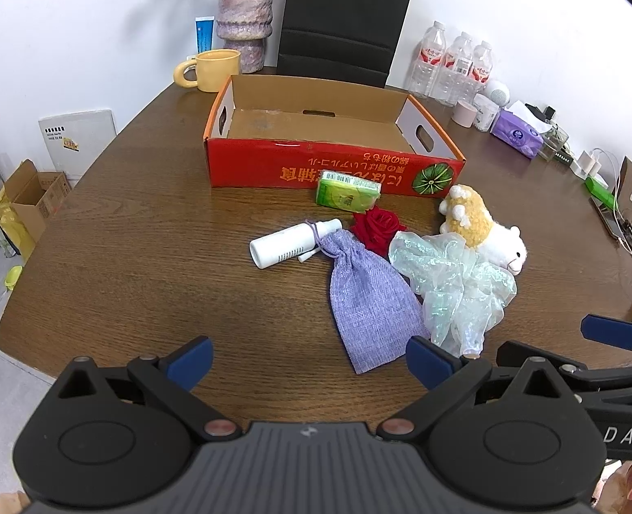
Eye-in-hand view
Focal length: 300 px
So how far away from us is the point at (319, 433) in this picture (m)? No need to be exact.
It's about 0.06 m away.

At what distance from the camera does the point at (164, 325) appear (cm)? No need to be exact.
Approximately 24 cm.

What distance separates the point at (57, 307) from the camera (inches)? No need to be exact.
9 in from the camera.

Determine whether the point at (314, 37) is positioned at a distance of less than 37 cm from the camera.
No

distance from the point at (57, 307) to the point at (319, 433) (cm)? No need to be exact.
I get 32 cm.

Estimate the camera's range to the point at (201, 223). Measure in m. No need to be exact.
That's 0.32 m.

